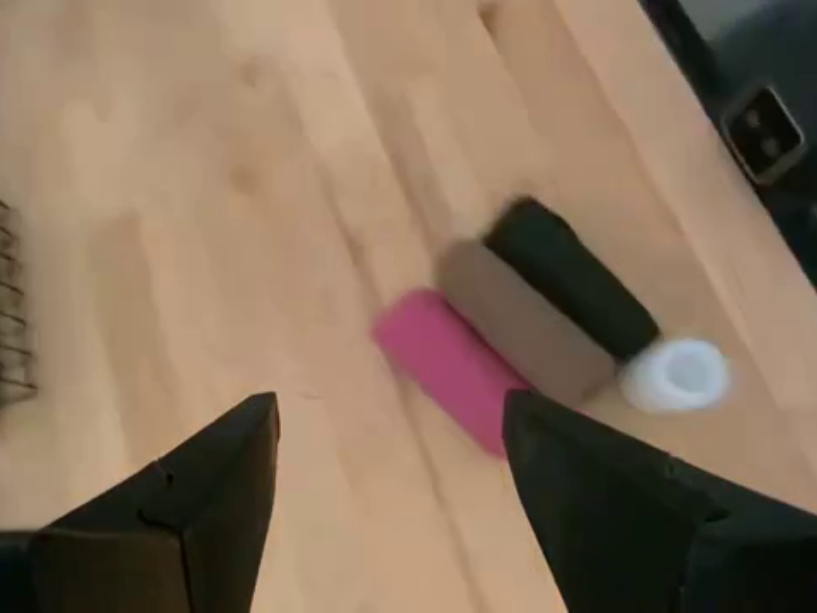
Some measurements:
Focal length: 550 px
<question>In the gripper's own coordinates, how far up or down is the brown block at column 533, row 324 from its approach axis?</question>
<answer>5 cm down</answer>
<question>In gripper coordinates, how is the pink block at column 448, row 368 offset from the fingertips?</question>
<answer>5 cm right, then 8 cm down, then 18 cm forward</answer>
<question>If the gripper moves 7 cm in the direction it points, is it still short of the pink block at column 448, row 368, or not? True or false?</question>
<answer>true</answer>
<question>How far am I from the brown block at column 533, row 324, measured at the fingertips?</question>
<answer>20 cm</answer>
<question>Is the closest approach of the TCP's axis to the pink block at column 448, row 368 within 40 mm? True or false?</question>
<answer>false</answer>
